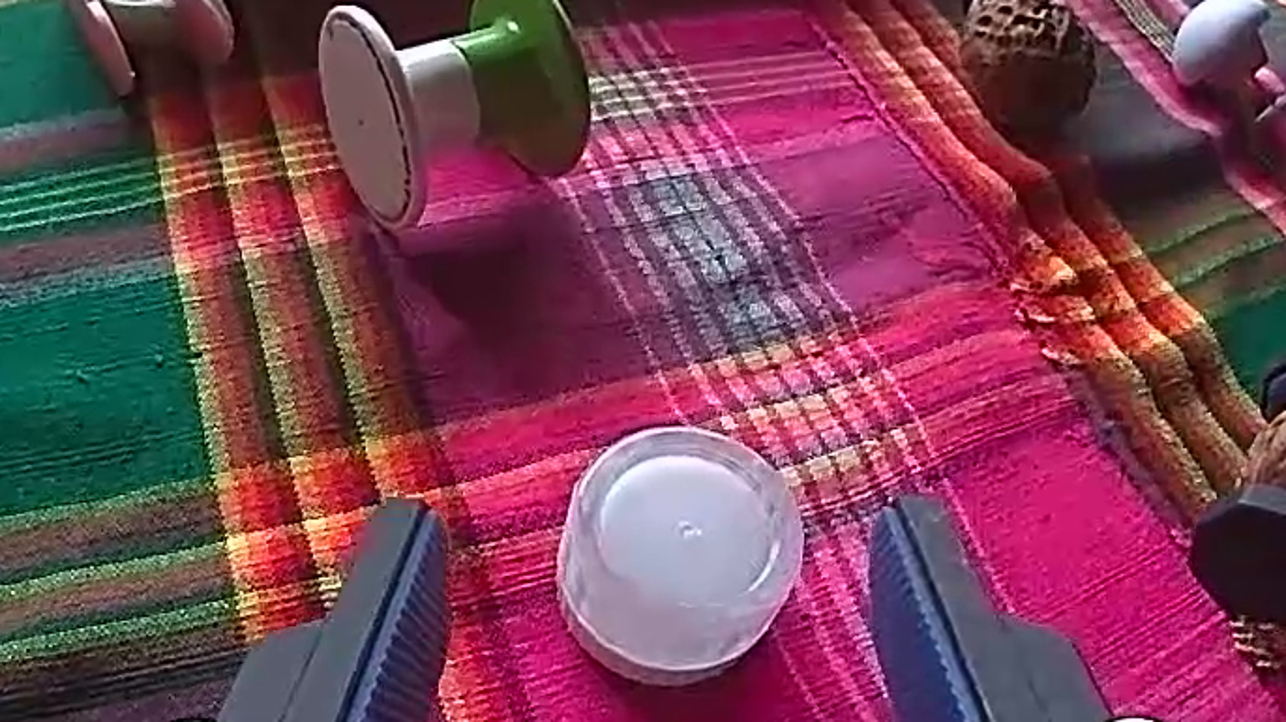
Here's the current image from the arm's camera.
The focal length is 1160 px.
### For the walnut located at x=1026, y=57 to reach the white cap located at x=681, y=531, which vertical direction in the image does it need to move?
Down

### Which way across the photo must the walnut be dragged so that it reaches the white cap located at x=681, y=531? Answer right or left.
Left

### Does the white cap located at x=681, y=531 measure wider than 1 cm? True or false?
True

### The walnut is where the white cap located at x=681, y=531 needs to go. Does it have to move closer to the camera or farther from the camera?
Farther

